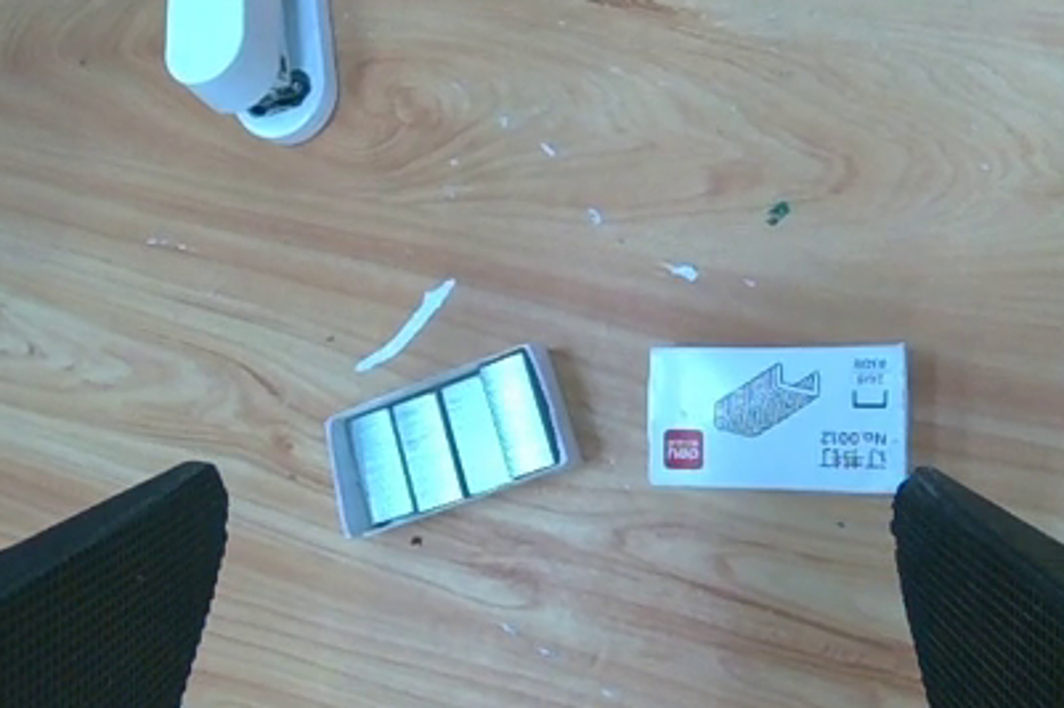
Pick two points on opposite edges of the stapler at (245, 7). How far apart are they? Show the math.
True size ≈ 4.0 cm
Opposite edges: (168, 7), (327, 7)
Size in pixels = 327 − 168 = 159 px
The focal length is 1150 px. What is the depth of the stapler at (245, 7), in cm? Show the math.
Depth = focal length × true size / size in pixels = 1150 × 4.0 / 159 = 28.9 cm
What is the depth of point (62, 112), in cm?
32.7
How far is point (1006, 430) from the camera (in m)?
0.240
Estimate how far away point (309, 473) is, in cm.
28.9
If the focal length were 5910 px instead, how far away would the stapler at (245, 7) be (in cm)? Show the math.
Depth = focal length × true size / size in pixels = 5910 × 4.0 / 159 = 148.7 cm
